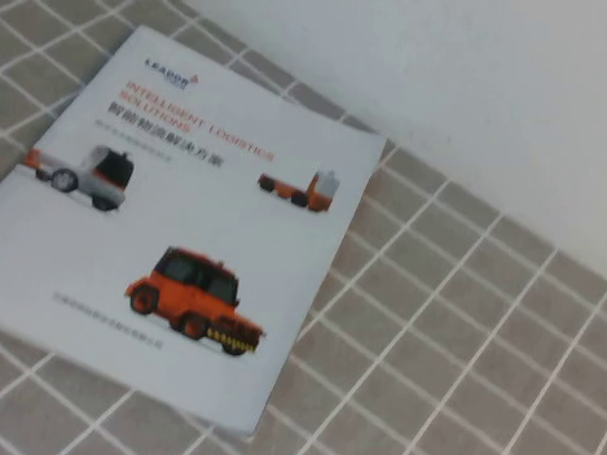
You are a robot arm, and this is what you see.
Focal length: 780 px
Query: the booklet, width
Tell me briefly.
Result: Around 21.1 centimetres, I'd say.
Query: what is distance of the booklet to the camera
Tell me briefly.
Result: 51.6 centimetres.
